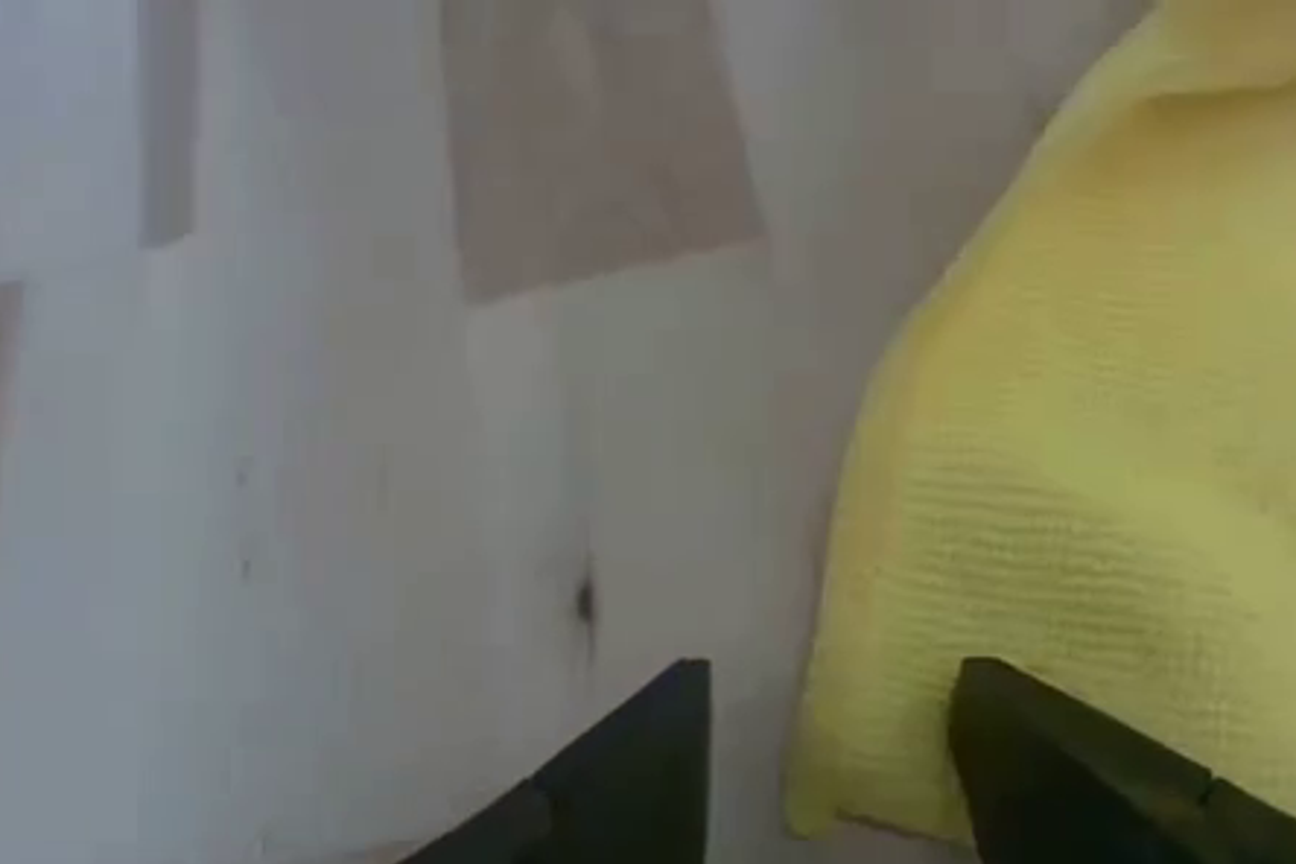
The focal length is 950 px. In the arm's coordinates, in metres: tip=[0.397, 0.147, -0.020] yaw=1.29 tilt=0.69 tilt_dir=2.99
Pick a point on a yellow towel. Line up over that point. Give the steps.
Yellow towel: at (1259, 483)
Going straight down, the gripper lands at: (839, 692)
Gap right in the image ≈ 0.046 m
Gap up in the image ≈ 0.020 m
Image right, in the arm's axes = (cos(yaw), sin(yaw)) = (cos(1.29), sin(1.29)) = (0.277, 0.961)
Image up, in the arm's axes = (-sin(yaw), cos(yaw)) = (-0.961, 0.277)
Move = gap right × image right + gap up × image up = 0.046 × (0.277, 0.961) + 0.020 × (-0.961, 0.277) = (-0.006, 0.050) m
Target = tip + move = (0.397, 0.147) + (-0.006, 0.050) = (0.391, 0.197) m
Distance to move = √((-0.006)² + 0.050²) = 0.050 m
Lined up already (within 0.02 m)? 0.050 ≥ 0.02, so no
